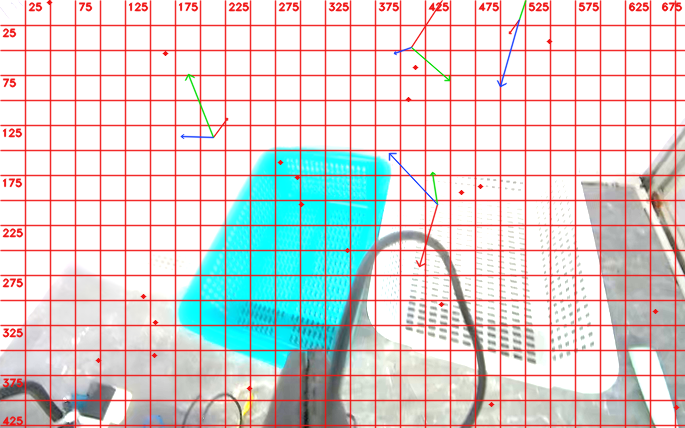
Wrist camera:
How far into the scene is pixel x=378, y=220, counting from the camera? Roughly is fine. 53 centimetres
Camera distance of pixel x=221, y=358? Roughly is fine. 55 centimetres
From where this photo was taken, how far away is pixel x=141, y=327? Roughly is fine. 60 centimetres
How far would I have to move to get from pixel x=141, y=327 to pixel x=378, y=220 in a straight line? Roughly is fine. 47 centimetres
